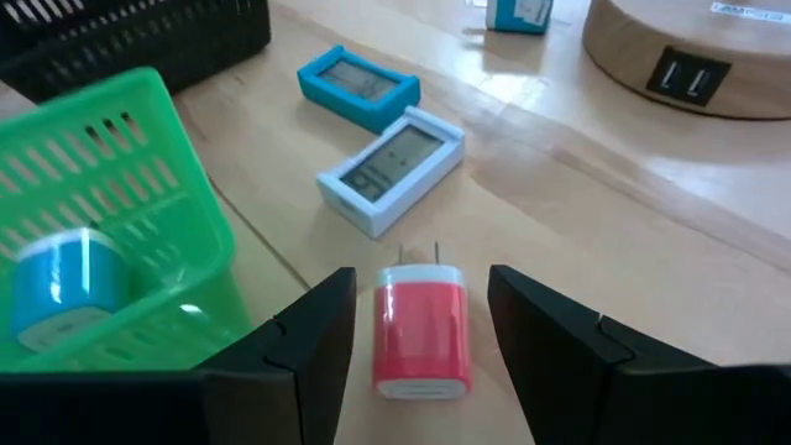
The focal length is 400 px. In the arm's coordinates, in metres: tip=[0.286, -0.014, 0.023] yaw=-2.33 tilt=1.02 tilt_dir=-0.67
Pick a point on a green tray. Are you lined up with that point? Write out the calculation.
Green tray: pixel (99, 160)
Going straight down, the gripper lands at: (435, 310)
Offset right in the image ≈ -0.132 m
Offset up in the image ≈ 0.066 m
Image right, in the arm's axes = (cos(yaw), sin(yaw)) = (cos(-2.33), sin(-2.33)) = (-0.688, -0.725)
Image up, in the arm's axes = (-sin(yaw), cos(yaw)) = (0.725, -0.688)
Move = offset right · image right + offset up · image up = -0.132 · (-0.688, -0.725) + 0.066 · (0.725, -0.688) = (0.139, 0.050) m
Target = tip + move = (0.286, -0.014) + (0.139, 0.050) = (0.425, 0.036) m
Distance to move = √(0.139² + 0.050²) = 0.148 m
Lined up (within 0.02 m)? 0.148 ≥ 0.02, so no
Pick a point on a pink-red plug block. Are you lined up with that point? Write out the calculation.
Pink-red plug block: pixel (423, 341)
Going straight down, the gripper lands at: (435, 310)
Offset right in the image ≈ -0.004 m
Offset up in the image ≈ -0.009 m
Image right, in the arm's axes = (cos(yaw), sin(yaw)) = (cos(-2.33), sin(-2.33)) = (-0.688, -0.725)
Image up, in the arm's axes = (-sin(yaw), cos(yaw)) = (0.725, -0.688)
Move = offset right · image right + offset up · image up = -0.004 · (-0.688, -0.725) + (-0.009) · (0.725, -0.688) = (-0.004, 0.009) m
Target = tip + move = (0.286, -0.014) + (-0.004, 0.009) = (0.282, -0.005) m
Distance to move = √((-0.004)² + 0.009²) = 0.010 m
Lined up (within 0.02 m)? 0.010 < 0.02, so yes
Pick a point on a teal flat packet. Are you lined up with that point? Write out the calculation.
Teal flat packet: pixel (359, 88)
Going straight down, the gripper lands at: (435, 310)
Offset right in the image ≈ -0.034 m
Offset up in the image ≈ 0.137 m
Image right, in the arm's axes = (cos(yaw), sin(yaw)) = (cos(-2.33), sin(-2.33)) = (-0.688, -0.725)
Image up, in the arm's axes = (-sin(yaw), cos(yaw)) = (0.725, -0.688)
Move = offset right · image right + offset up · image up = -0.034 · (-0.688, -0.725) + 0.137 · (0.725, -0.688) = (0.123, -0.070) m
Target = tip + move = (0.286, -0.014) + (0.123, -0.070) = (0.409, -0.084) m
Distance to move = √(0.123² + (-0.070)²) = 0.142 m
Lined up (within 0.02 m)? 0.142 ≥ 0.02, so no
